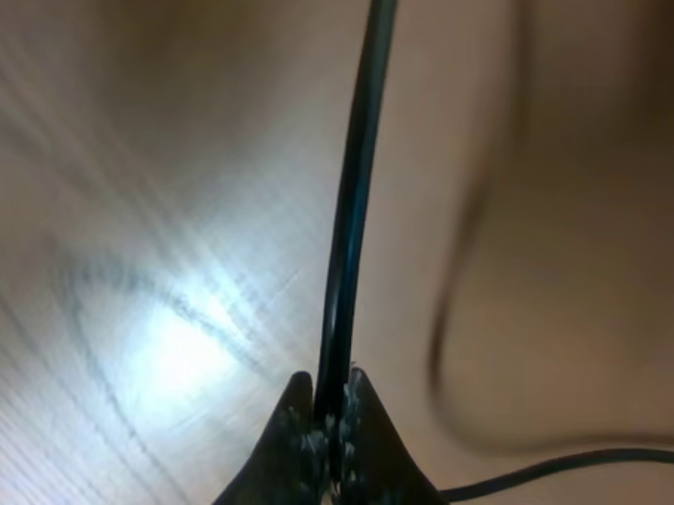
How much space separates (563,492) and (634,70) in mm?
162

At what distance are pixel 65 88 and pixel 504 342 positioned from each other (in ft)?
0.630

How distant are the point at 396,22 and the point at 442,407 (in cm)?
14.5

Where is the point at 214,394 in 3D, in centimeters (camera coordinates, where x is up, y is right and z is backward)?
(-6.1, -5.3, -20.3)

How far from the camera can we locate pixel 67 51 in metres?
0.172

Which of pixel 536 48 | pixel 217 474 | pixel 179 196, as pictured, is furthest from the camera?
pixel 217 474

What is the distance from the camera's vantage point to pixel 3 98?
0.587ft

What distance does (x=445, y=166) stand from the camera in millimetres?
170

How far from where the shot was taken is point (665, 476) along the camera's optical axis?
19.3 centimetres

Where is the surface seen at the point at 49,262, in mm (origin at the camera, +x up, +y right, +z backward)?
(-4, -120, -195)

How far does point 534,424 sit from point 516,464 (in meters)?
0.020

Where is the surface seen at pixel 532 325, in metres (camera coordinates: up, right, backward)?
(-0.027, 0.073, -0.182)

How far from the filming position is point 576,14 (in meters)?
0.155

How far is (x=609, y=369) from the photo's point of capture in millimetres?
184

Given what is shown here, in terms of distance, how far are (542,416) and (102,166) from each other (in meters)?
0.197

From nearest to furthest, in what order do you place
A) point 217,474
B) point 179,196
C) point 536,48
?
point 536,48
point 179,196
point 217,474

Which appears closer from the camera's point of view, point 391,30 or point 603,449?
point 391,30

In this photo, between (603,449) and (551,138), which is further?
(603,449)

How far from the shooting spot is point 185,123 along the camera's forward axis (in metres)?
0.175

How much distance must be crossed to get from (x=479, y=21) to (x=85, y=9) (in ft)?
0.453

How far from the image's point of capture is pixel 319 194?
177 mm

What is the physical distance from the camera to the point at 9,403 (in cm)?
21.5

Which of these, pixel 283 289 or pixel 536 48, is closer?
pixel 536 48
